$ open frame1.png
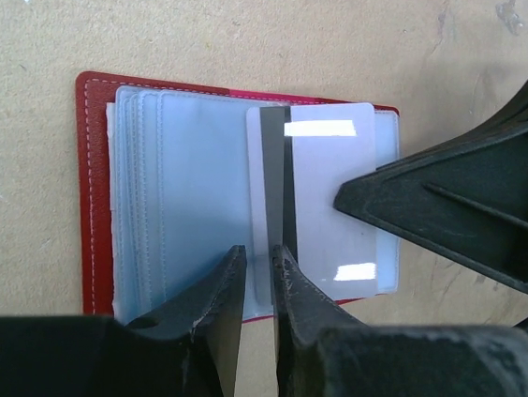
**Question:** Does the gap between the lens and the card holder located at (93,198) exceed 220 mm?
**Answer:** no

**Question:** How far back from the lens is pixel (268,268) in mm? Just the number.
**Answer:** 159

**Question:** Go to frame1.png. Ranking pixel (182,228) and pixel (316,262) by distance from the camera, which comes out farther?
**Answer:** pixel (316,262)

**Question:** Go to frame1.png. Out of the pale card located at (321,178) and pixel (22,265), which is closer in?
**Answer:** pixel (22,265)

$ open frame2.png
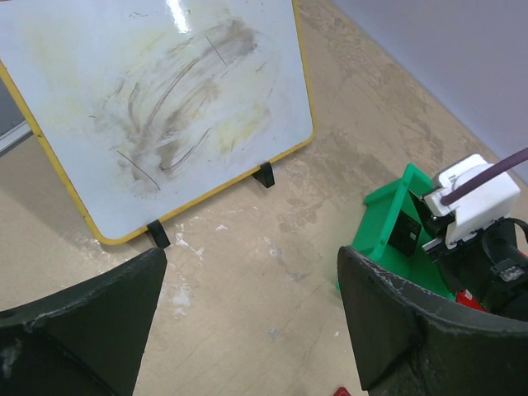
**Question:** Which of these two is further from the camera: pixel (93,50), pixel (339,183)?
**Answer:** pixel (339,183)

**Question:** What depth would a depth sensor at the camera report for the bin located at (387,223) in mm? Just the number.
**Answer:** 369

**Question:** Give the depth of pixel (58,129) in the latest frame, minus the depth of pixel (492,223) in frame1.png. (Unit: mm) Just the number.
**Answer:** 113

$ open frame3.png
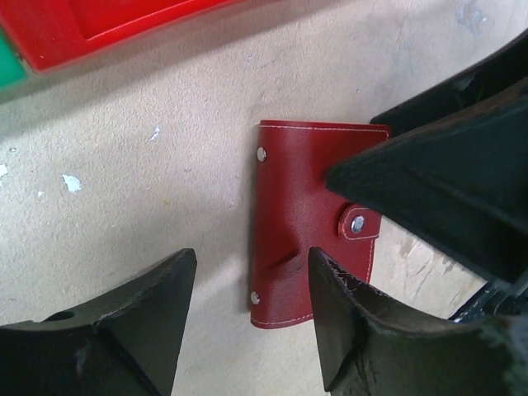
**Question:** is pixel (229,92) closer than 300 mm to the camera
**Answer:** yes

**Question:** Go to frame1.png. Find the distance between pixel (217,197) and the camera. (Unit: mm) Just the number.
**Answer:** 146

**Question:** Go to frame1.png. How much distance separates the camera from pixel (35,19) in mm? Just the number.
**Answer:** 121

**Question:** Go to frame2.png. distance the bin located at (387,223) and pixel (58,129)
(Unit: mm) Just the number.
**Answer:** 338

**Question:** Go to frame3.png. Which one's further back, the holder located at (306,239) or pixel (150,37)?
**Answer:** holder located at (306,239)

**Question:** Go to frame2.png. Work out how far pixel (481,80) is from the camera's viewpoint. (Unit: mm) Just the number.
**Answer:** 571

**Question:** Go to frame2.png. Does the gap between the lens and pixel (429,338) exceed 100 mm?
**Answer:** no

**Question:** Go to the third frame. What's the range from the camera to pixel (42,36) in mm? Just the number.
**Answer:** 79

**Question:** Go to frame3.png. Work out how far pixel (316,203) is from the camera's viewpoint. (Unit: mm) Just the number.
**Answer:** 156

